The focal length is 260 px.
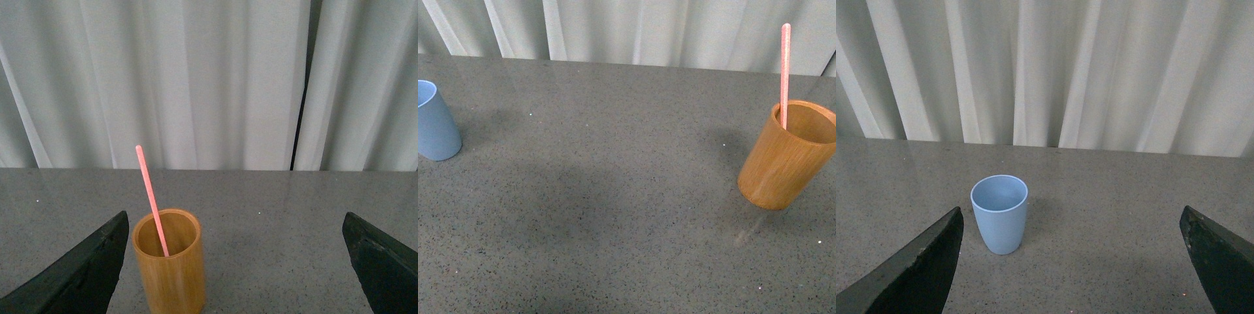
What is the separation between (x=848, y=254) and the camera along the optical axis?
39.0cm

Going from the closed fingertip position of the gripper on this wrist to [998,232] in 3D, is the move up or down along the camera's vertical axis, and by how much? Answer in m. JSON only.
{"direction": "down", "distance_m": 0.077}

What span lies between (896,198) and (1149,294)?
0.466m

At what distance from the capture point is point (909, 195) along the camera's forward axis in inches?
20.01

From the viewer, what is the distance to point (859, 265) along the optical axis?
1.227 feet

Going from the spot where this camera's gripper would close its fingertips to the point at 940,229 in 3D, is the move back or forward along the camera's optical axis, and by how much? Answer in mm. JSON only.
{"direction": "back", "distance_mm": 19}

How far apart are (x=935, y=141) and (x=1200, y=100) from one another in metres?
0.671

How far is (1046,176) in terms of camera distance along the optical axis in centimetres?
57.5

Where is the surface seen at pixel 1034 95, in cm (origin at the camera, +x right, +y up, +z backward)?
(-2.4, 14.9, -59.9)

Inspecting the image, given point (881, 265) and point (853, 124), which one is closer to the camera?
point (881, 265)

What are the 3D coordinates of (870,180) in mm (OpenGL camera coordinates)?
(-368, -42, -548)

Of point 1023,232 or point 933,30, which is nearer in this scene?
point 1023,232

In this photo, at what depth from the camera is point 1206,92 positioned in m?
0.590

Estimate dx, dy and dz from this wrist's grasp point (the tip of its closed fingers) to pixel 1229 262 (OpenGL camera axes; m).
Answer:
(0.046, -0.009, 0.025)

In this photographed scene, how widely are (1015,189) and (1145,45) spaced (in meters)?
0.405

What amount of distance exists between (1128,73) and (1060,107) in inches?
6.85

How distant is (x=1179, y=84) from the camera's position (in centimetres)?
56.8

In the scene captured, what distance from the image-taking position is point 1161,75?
0.569m

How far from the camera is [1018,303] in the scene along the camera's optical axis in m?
0.335

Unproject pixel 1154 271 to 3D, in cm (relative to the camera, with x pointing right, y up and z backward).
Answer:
(16.1, -16.2, -37.8)

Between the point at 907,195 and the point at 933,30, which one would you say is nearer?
the point at 907,195

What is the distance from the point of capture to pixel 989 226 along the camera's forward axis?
0.348 meters

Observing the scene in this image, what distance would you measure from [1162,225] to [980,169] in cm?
38.9

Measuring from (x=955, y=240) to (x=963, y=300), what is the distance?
297 mm

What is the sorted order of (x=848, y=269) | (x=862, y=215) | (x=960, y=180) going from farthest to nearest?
(x=960, y=180)
(x=862, y=215)
(x=848, y=269)

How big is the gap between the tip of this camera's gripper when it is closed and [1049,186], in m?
0.445

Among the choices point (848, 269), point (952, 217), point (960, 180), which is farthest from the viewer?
point (960, 180)
